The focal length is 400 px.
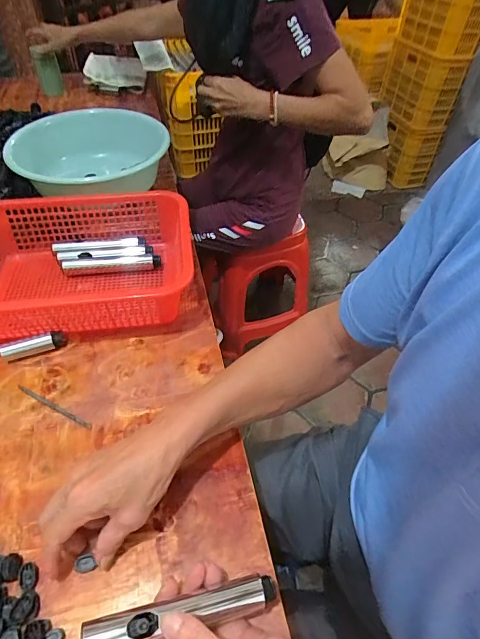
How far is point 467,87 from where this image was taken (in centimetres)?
163.8

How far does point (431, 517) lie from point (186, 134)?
1144 millimetres

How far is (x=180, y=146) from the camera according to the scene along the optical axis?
1.20 m

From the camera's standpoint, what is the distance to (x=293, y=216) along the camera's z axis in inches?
41.13

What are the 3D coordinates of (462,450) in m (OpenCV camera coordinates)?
(0.142, 0.083, 0.252)

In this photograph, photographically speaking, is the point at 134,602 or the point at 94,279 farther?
the point at 94,279

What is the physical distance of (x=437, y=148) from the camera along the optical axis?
1.83 m

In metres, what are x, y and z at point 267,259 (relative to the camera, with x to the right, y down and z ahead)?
(0.077, -0.168, 1.107)

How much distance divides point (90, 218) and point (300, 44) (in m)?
0.47

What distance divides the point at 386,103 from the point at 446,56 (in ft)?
1.12

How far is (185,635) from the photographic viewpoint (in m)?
0.29

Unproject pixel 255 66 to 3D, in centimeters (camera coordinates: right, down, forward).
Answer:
(2.9, -46.3, 72.6)

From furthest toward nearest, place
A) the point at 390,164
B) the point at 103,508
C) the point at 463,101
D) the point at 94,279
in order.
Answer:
1. the point at 390,164
2. the point at 463,101
3. the point at 94,279
4. the point at 103,508

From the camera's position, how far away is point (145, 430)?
382mm

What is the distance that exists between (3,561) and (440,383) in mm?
404

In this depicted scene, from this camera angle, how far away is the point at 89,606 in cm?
34.7

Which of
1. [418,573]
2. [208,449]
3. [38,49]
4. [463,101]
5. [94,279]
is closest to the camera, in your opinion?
[418,573]

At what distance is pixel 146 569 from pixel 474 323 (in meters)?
0.35

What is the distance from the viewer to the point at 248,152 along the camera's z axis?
2.834ft

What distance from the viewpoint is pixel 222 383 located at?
40.7 centimetres

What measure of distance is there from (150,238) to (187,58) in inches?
29.62

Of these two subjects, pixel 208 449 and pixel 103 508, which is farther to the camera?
pixel 208 449

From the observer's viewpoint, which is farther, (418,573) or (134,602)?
(134,602)
